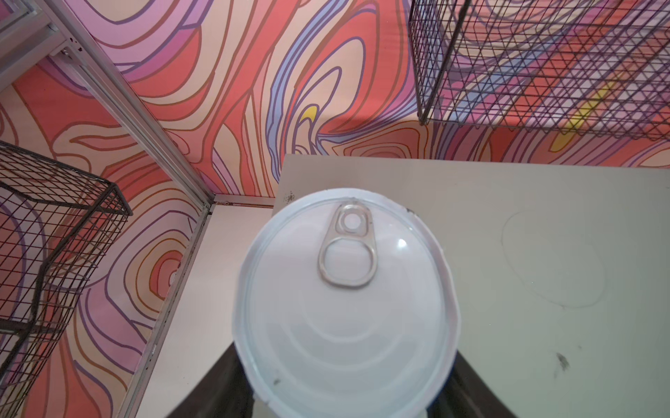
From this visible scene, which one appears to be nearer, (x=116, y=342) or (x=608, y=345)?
(x=608, y=345)

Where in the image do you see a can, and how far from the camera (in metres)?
[344,289], 0.079 metres

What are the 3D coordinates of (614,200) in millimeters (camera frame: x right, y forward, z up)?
(199, 168, 3)

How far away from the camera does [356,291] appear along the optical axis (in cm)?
7.9

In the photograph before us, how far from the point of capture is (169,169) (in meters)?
0.506

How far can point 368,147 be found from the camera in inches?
18.07

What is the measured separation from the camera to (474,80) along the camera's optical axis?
0.342 m

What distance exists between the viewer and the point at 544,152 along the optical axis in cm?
43.2

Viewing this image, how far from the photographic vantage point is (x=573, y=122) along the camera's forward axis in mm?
381

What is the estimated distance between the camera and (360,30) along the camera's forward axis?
30.4cm

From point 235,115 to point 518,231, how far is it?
438 mm

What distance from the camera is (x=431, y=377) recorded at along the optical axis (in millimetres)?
66

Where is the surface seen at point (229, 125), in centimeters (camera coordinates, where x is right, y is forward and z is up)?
(-20.3, 44.2, 14.0)

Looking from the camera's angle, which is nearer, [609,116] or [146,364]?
[609,116]

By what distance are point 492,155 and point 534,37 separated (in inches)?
7.61

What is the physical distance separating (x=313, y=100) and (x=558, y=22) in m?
0.325

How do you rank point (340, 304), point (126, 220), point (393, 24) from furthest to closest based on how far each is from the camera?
point (393, 24), point (126, 220), point (340, 304)

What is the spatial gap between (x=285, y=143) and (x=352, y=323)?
1.430 feet
